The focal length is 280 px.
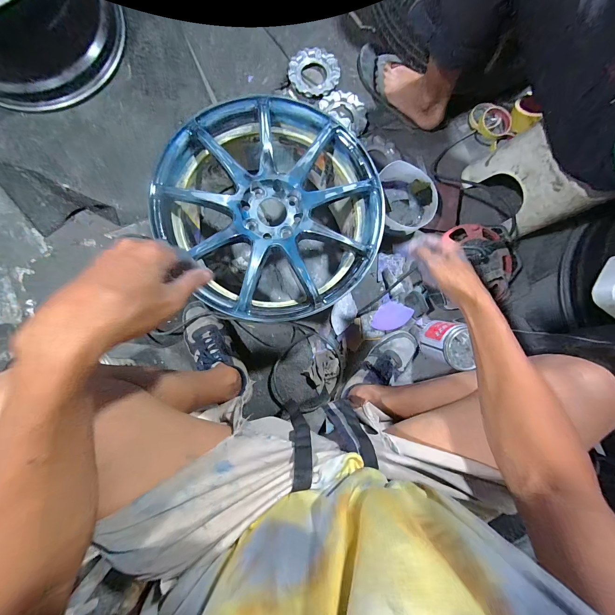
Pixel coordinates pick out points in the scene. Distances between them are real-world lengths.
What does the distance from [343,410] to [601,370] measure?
34.8 cm

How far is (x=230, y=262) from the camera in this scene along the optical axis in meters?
0.68

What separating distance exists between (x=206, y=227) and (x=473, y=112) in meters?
0.77

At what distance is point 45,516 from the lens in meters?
0.19

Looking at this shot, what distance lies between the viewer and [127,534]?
0.898ft

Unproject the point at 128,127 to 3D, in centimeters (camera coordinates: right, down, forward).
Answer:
(-44.1, -44.5, 68.8)

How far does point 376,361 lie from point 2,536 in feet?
2.02

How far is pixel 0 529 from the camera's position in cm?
18.2

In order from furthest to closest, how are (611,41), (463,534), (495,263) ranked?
1. (495,263)
2. (611,41)
3. (463,534)

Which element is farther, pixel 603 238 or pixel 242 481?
pixel 603 238

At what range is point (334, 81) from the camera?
729 mm

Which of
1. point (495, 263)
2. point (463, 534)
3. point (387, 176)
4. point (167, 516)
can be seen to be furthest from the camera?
point (387, 176)

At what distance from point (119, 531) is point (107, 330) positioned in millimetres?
220

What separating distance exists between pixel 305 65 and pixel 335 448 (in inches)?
35.44

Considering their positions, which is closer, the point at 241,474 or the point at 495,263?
the point at 241,474

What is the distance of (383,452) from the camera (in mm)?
413

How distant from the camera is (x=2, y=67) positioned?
1.951 feet

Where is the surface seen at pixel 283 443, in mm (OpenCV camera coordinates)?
(-34, 199, 406)

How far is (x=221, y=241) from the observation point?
512 mm

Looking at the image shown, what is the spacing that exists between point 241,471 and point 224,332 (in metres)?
0.37

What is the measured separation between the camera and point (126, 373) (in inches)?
13.70

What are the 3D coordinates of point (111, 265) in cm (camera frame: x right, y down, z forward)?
(-14.8, -3.2, 21.0)

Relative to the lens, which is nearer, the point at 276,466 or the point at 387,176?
the point at 276,466
